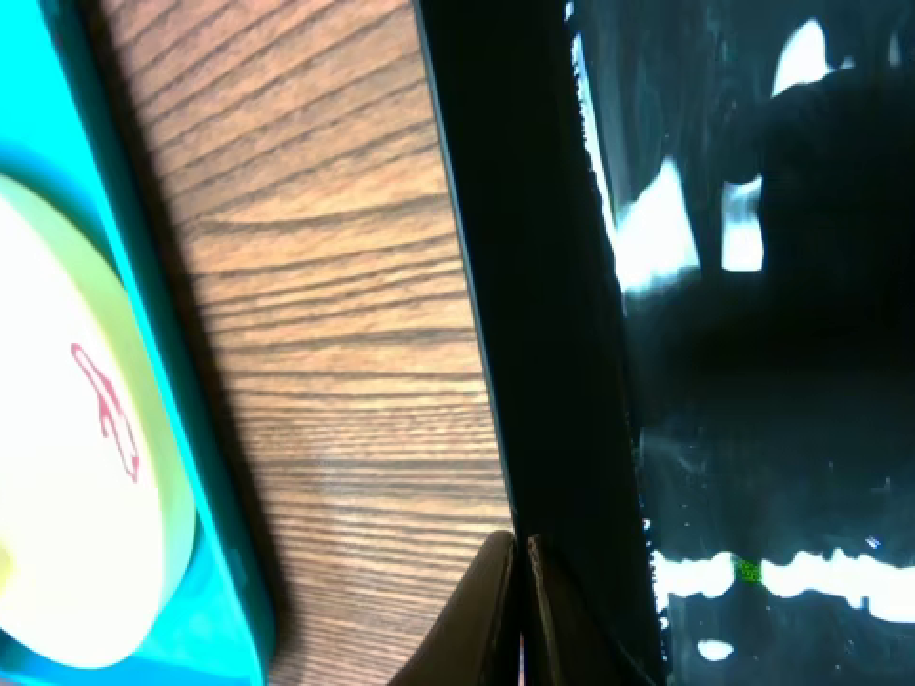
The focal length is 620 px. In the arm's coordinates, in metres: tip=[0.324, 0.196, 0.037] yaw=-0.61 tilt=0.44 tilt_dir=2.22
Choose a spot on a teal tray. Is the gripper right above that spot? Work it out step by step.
Teal tray: pixel (10, 94)
Going straight down, the gripper lands at: (593, 461)
Gap right in the image ~ -0.196 m
Gap up in the image ~ 0.078 m
Image right, in the arm's axes = (cos(yaw), sin(yaw)) = (cos(-0.61), sin(-0.61)) = (0.820, -0.573)
Image up, in the arm's axes = (-sin(yaw), cos(yaw)) = (0.573, 0.820)
Move = gap right * image right + gap up * image up = -0.196 * (0.820, -0.573) + 0.078 * (0.573, 0.820) = (-0.116, 0.176) m
Goal = tip + move = (0.324, 0.196) + (-0.116, 0.176) = (0.208, 0.372) m
Distance to move = sqrt((-0.116)**2 + 0.176**2) = 0.211 m
Lined up (within 0.02 m)? 0.211 >= 0.02, so no
